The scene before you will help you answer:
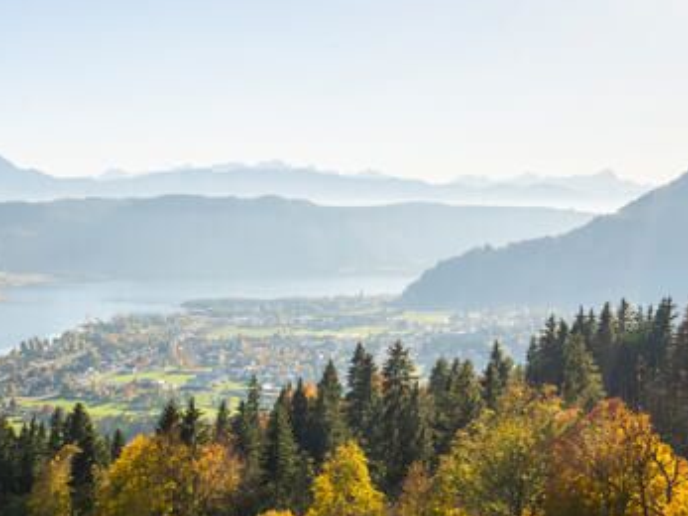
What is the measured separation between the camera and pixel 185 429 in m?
61.8

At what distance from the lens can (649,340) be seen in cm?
8637

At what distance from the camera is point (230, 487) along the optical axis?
5478 centimetres

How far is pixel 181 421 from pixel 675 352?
43.1 meters

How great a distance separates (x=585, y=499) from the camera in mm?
39769

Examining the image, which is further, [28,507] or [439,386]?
[439,386]

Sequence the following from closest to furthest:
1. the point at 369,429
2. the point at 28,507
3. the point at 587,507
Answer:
1. the point at 587,507
2. the point at 28,507
3. the point at 369,429

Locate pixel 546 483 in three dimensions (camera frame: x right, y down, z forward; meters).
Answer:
(8.55, 10.54, 40.91)

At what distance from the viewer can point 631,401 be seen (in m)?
79.9

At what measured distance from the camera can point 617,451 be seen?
39.3 meters

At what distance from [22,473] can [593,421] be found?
40773mm

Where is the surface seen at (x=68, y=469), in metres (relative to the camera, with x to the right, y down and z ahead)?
(-20.33, 15.74, 55.62)

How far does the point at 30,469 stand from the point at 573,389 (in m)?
44.1

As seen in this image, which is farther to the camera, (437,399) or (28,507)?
(437,399)

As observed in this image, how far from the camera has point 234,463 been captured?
187 ft

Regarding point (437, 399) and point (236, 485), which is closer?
point (236, 485)

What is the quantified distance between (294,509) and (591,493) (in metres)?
23.2

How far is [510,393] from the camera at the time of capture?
51742 millimetres

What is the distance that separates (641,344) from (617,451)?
163ft

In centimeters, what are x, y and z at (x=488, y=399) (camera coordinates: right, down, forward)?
(1063, 1186, 7158)

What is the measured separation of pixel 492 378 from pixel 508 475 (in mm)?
33730

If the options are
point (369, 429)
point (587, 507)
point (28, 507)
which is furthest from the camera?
point (369, 429)

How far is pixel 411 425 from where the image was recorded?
220 ft
